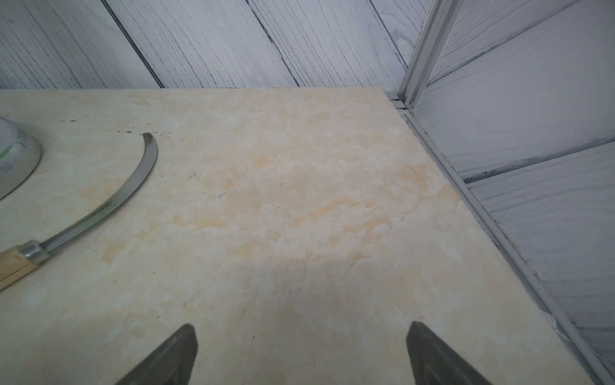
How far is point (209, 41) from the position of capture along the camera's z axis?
323 millimetres

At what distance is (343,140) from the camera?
0.286 meters

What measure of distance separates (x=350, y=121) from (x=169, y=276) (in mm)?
276

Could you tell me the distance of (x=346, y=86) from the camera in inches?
15.08

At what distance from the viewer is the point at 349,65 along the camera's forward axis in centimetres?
36.1

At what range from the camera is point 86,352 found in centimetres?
14.1

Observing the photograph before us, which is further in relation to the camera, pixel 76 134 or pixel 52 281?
pixel 76 134

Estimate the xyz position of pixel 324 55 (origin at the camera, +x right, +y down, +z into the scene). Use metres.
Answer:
(0.034, -0.222, 0.346)

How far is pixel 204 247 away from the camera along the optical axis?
18.8 centimetres

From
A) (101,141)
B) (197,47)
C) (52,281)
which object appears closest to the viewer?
(52,281)

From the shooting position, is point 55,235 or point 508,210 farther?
point 508,210

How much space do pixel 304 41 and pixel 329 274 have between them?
0.323 m

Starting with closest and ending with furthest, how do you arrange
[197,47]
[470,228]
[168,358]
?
[168,358], [470,228], [197,47]

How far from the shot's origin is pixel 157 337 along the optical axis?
0.148 meters

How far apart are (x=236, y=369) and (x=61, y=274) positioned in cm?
15.6

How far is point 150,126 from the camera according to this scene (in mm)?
277

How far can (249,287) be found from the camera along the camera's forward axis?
6.72 inches

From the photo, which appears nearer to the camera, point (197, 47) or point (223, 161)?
point (223, 161)

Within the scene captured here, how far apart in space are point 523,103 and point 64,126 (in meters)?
0.555

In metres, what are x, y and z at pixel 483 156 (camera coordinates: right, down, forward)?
(0.245, -0.062, 0.293)

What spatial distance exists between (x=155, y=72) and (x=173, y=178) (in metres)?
0.223

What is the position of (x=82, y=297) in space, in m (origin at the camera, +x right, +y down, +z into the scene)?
(-0.164, 0.064, 0.159)

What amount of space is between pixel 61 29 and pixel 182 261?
36.6cm
